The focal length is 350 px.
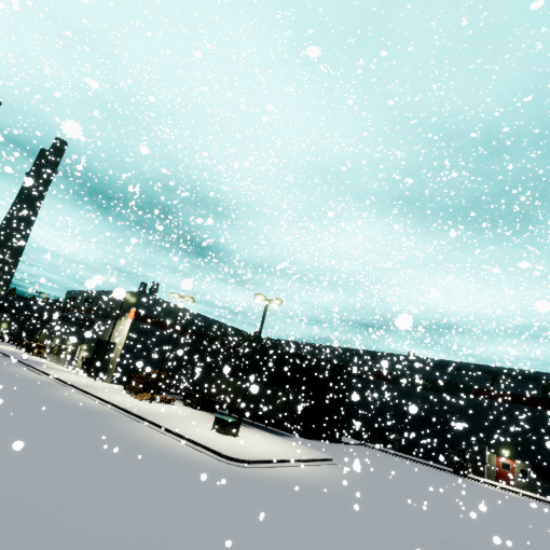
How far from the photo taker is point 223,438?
21.6 metres

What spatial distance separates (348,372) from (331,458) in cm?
2239

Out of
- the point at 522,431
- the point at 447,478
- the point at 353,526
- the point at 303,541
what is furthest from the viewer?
the point at 522,431

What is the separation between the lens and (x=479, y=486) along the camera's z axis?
28.4 meters

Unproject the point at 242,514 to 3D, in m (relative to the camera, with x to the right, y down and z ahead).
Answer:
(-1.05, 7.79, 10.81)

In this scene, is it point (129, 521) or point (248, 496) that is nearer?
point (129, 521)

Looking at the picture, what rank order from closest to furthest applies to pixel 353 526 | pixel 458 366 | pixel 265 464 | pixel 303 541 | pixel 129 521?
pixel 129 521 < pixel 303 541 < pixel 353 526 < pixel 265 464 < pixel 458 366

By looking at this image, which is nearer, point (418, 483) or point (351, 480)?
point (351, 480)

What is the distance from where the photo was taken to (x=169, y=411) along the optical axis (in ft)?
91.1

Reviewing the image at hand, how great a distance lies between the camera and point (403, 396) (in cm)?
3977

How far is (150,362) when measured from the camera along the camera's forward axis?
41986 millimetres

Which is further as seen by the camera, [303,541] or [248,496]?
[248,496]

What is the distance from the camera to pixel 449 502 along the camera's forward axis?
19.9 meters

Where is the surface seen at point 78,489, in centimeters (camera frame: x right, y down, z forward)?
(-578, 635, 991)

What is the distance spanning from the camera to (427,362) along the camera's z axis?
3945cm

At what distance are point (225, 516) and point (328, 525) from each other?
12.4 ft

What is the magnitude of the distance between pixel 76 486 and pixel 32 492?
1218 mm

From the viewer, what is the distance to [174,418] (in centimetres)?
2457

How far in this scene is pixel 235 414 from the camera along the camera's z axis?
3883cm

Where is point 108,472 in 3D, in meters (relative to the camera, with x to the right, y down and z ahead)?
(-5.80, 6.96, 11.76)

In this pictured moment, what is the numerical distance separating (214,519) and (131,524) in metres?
2.53

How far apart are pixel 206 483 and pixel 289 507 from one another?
10.8 feet

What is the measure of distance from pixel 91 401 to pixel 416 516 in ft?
73.7
